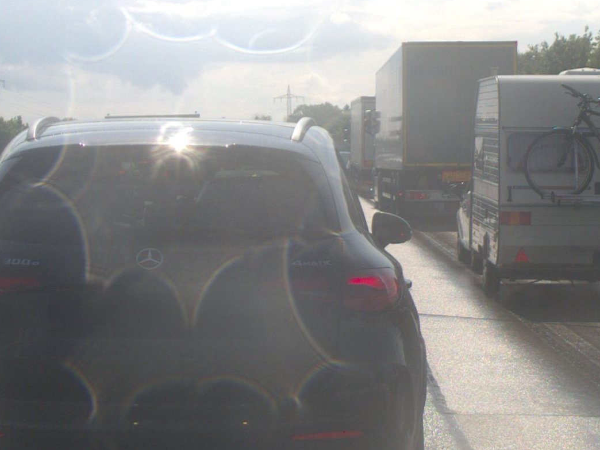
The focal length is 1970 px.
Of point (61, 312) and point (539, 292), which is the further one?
point (539, 292)

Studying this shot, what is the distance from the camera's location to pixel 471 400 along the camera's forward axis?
12406 millimetres

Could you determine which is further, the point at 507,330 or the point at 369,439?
the point at 507,330

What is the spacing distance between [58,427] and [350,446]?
931 mm

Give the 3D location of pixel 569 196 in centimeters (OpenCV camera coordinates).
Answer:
(269, -29, 1984)

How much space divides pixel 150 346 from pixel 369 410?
0.72 m

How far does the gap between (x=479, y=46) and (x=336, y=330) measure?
3752 centimetres

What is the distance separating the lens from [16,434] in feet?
20.6

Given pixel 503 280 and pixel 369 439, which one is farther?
pixel 503 280

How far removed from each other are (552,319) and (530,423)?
8826 mm

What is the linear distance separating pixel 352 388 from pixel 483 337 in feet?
34.8

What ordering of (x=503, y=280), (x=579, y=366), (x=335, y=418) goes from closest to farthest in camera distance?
(x=335, y=418)
(x=579, y=366)
(x=503, y=280)

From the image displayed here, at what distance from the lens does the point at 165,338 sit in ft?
20.7

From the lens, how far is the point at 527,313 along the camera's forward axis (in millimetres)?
20219

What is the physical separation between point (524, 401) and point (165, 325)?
6.57 metres

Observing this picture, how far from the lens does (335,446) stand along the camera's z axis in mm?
6274

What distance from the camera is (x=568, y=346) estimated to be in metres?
20.2

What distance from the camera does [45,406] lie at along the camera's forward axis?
628cm

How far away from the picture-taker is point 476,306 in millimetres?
20194

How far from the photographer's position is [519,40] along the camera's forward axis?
1710 inches

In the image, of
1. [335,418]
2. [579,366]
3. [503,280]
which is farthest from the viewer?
[503,280]

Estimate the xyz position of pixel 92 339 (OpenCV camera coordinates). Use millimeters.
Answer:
(-665, 366, 6308)

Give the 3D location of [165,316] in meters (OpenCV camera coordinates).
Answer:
(-0.43, 0.29, 6.30)
